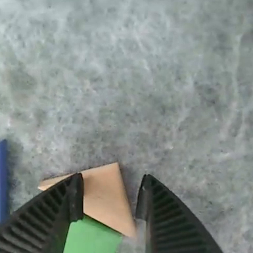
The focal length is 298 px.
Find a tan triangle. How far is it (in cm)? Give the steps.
Position in the image: (105, 197)
Edge pixels: (95, 167), (112, 227)
Size in the image = sqrt((112 - 95)^2 + (227 - 167)^2) = 62 px
Physical size: about 2.7 cm
Distance from the camera = focal length * physical size / size in the image = 298 * 2.7 / 62 = 13.0 cm
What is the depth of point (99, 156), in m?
0.127
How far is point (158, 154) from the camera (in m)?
0.127
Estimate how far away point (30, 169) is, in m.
0.129
